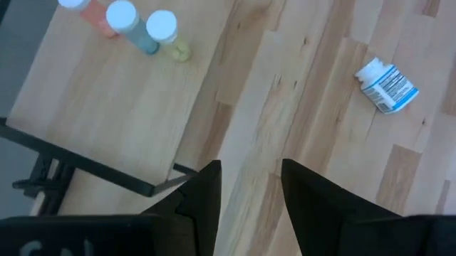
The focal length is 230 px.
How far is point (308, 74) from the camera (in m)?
0.392
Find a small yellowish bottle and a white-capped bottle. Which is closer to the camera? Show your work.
Small yellowish bottle: at (162, 20), depth: about 19.2 cm
White-capped bottle: at (387, 86), depth: about 34.3 cm
Depths: 19.2 < 34.3
Closer to the camera: small yellowish bottle
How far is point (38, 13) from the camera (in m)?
1.213
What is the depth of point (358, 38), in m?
0.392
